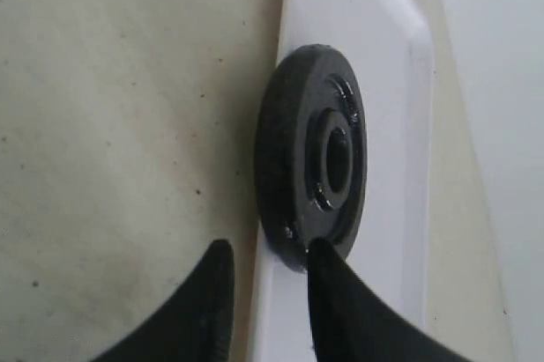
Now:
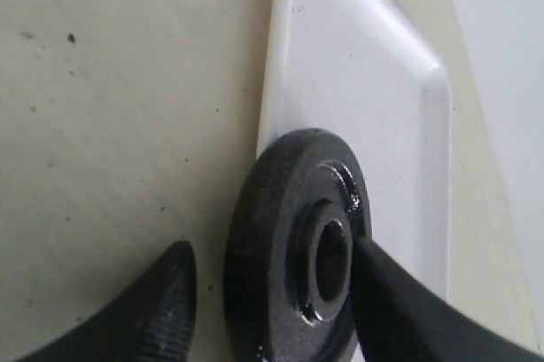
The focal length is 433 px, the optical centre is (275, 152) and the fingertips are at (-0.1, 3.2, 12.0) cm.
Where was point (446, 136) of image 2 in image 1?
[428, 91]
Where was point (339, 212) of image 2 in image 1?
[343, 121]
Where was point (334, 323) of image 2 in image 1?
[340, 212]
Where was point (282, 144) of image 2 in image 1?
[299, 52]
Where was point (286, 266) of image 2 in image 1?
[305, 160]
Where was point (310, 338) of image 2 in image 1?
[324, 222]
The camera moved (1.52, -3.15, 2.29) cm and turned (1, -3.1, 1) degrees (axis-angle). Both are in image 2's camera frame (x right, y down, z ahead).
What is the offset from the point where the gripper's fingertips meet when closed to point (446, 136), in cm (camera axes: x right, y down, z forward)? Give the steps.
Match in image 1: (428, 91)
Lens distortion: small
Without the rotation = (428, 91) rotated by (-1, 3.1, -1) degrees = (453, 95)
Parallax in y = 95 - 136 = -41 px
Pixels from centre = 95 - 152 = -57 px
Depth = (focal length * move down - pixels from centre * move ahead) / parallax = (433 * (-3.15) - (-57) * 2.29) / (-41) = (-1363.95 - (-130.53)) / (-41) = -1233.42 / (-41) = 30.1 cm
Right of the camera = (x - centre x) * depth / focal length = (446 - 275) * 30.1 / 433 = 11.9 cm
Down from the camera = (y - centre y) * depth / focal length = (136 - 152) * 30.1 / 433 = -1.1 cm
From the fingertips = (right, down, depth) - fingertips = (11.9, -1.1, 30.1) - (-0.1, 3.2, 12.0) = (12.0, -4.3, 18.1) cm
If I closed now, would that point be between the fingertips? no
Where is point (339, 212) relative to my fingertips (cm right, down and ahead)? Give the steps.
Match in image 1: (343, 121)
Lens distortion: small
Without the rotation = (343, 121) rotated by (-1, 3.1, -1) degrees = (367, 127)
Parallax in y = 127 - 212 = -85 px
Pixels from centre = 127 - 152 = -25 px
Depth = (focal length * move down - pixels from centre * move ahead) / parallax = (433 * (-3.15) - (-25) * 2.29) / (-85) = (-1363.95 - (-57.25)) / (-85) = -1306.7 / (-85) = 15.4 cm
Right of the camera = (x - centre x) * depth / focal length = (339 - 275) * 15.4 / 433 = 2.3 cm
Down from the camera = (y - centre y) * depth / focal length = (212 - 152) * 15.4 / 433 = 2.1 cm
From the fingertips = (right, down, depth) - fingertips = (2.3, 2.1, 15.4) - (-0.1, 3.2, 12.0) = (2.4, -1.1, 3.4) cm
If I closed now, would that point be between the fingertips? no
